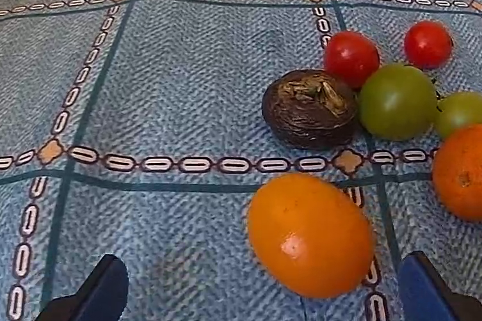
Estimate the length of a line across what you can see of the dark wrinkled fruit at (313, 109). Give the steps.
Real size ≈ 3.9 cm
Edge pixels: (262, 109), (356, 109)
Size in the image = 356 - 262 = 94 px
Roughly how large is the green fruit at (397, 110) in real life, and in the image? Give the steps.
Real size ≈ 3.2 cm
Edge pixels: (397, 63), (397, 139)
Size in the image = 139 - 63 = 76 px
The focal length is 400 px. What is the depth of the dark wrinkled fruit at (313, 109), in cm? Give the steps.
Depth = focal length * real size / size in the image = 400 * 3.9 / 94 = 16.6 cm
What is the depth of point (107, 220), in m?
0.139
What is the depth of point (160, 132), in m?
0.166
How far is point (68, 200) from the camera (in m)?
0.138
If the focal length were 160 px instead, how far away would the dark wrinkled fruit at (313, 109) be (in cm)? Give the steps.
Depth = focal length * real size / size in the image = 160 * 3.9 / 94 = 6.6 cm
